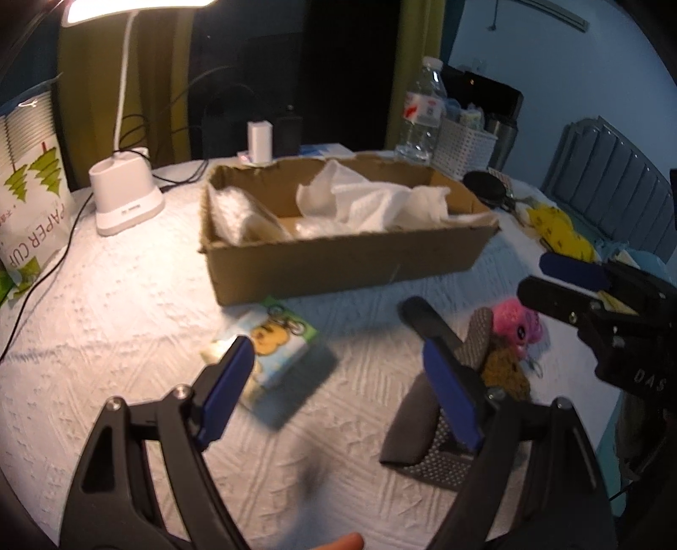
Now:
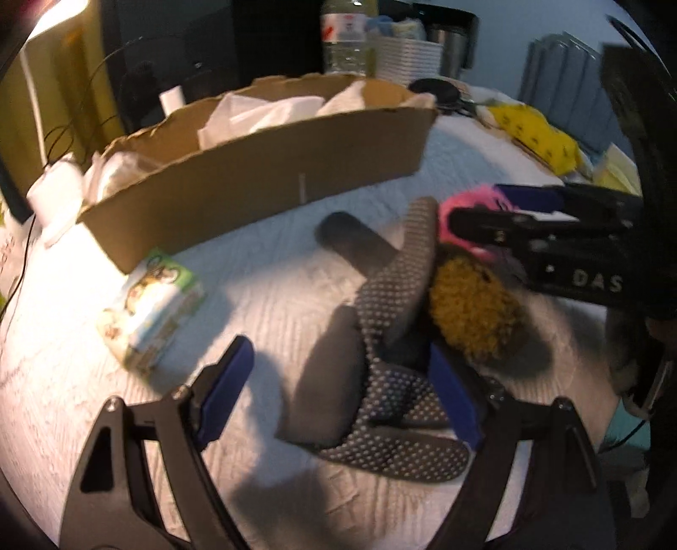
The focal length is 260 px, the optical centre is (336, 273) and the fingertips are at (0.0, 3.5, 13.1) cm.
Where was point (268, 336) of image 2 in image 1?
[366, 387]
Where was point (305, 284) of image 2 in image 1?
[393, 351]
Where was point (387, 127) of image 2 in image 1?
[464, 239]
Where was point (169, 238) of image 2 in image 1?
[278, 288]
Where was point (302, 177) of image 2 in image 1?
[397, 267]
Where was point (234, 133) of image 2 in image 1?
[335, 202]
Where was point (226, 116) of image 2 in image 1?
[328, 181]
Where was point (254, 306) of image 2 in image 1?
[354, 362]
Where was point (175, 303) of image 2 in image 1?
[301, 353]
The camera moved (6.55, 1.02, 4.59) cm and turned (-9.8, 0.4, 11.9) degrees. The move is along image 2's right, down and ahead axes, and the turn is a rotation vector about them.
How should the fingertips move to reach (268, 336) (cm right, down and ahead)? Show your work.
Same point in image 1: (366, 387)
Lens distortion: small
With the camera's turn undone = (366, 387) rotated by (9.8, -0.4, -11.9) degrees = (380, 330)
Parallax in x = 380 - 268 = 112 px
Pixels from centre = 380 - 336 = 44 px
Depth = (focal length * move right - pixels from centre * move ahead) / parallax = (260 * 6.55 - 44 * 4.59) / 112 = (1703 - 201.96) / 112 = 1501.04 / 112 = 13.4 cm
Right of the camera ≈ -3.7 cm
Down from the camera ≈ 3.4 cm
Offset = (right, down, depth) - fingertips = (-3.7, 3.4, 13.4) - (0.0, 3.5, 13.1) = (-3.7, -0.1, 0.3) cm
Between the fingers? maybe
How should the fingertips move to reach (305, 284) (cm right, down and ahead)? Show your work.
Same point in image 1: (393, 351)
Lens distortion: small
With the camera's turn undone = (393, 351) rotated by (9.8, -0.4, -11.9) degrees = (399, 292)
Parallax in x = 399 - 305 = 94 px
Pixels from centre = 399 - 336 = 63 px
Depth = (focal length * move right - pixels from centre * move ahead) / parallax = (260 * 6.55 - 63 * 4.59) / 94 = (1703 - 289.17) / 94 = 1413.83 / 94 = 15.0 cm
Right of the camera = (x - centre x) * depth / focal length = (305 - 336) * 15.0 / 260 = -1.8 cm
Down from the camera = (y - centre y) * depth / focal length = (284 - 273) * 15.0 / 260 = 0.6 cm
Offset = (right, down, depth) - fingertips = (-1.8, 0.6, 15.0) - (0.0, 3.5, 13.1) = (-1.8, -2.9, 1.9) cm
Between the fingers? no
